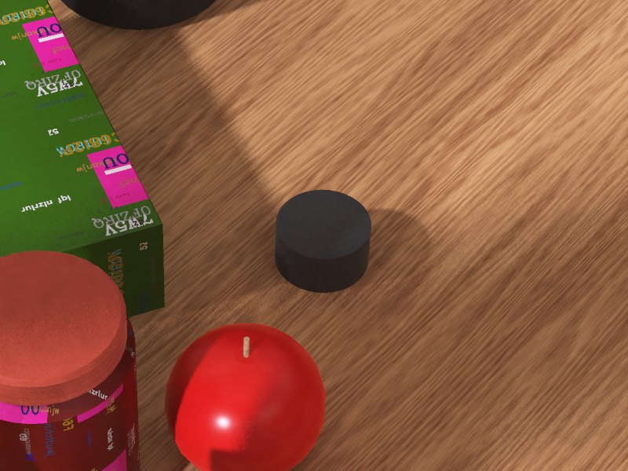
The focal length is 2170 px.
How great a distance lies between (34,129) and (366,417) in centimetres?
20.0

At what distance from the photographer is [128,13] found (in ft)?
3.628

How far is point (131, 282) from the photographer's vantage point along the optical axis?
0.967 m

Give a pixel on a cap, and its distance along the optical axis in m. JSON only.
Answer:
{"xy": [323, 241], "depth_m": 0.989}

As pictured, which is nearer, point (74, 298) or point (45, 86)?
point (74, 298)

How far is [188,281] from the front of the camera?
1.001m

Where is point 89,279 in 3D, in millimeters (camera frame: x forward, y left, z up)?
(837, 87, -17)

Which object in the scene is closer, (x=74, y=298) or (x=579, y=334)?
(x=74, y=298)

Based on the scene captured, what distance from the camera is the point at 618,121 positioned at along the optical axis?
42.70 inches

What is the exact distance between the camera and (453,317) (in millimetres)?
991

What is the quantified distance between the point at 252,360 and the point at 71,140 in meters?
0.157

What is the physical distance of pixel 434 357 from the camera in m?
0.975

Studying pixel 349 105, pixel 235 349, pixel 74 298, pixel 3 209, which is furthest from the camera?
pixel 349 105

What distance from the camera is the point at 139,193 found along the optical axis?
3.148ft

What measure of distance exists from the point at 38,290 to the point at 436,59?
34.5cm

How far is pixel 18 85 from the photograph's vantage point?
1.004m

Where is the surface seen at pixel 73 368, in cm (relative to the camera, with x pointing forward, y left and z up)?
(80.6, 9.0, -4.9)

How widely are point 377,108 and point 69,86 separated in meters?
0.166
